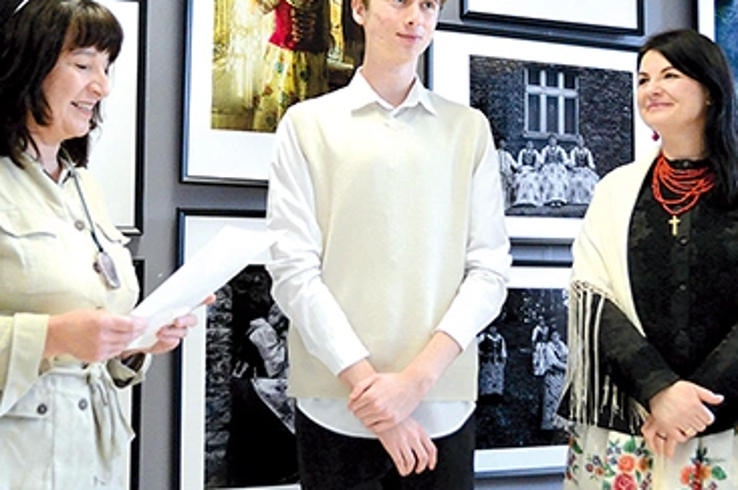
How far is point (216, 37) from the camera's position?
232cm

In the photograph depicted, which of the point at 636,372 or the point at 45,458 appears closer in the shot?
the point at 45,458

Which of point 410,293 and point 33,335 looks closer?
point 33,335

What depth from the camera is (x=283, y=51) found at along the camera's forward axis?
93.7 inches

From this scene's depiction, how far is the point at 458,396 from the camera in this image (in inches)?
78.9

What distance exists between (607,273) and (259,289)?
76 cm

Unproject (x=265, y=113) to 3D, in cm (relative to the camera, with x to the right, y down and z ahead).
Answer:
(-23, -30, 236)

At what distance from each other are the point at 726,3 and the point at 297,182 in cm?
155

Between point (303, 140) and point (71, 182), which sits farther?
point (303, 140)

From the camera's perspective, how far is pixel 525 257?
2.63 metres

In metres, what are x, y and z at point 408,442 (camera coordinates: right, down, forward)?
(0.07, 0.35, 1.89)

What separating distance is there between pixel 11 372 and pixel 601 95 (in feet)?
5.96

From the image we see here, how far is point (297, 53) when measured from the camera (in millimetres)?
2389

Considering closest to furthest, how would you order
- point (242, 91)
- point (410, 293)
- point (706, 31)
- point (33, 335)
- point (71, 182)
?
point (33, 335)
point (71, 182)
point (410, 293)
point (242, 91)
point (706, 31)

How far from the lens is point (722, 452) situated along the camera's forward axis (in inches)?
78.8

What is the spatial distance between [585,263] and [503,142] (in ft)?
1.70

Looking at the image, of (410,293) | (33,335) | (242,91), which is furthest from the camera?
(242,91)

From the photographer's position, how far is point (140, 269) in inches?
88.4

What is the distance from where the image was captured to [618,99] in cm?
274

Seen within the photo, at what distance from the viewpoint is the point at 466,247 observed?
6.80ft

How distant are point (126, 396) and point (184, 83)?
26.7 inches

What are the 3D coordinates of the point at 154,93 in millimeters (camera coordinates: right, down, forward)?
(-469, -331, 2287)

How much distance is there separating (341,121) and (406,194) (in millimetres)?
191
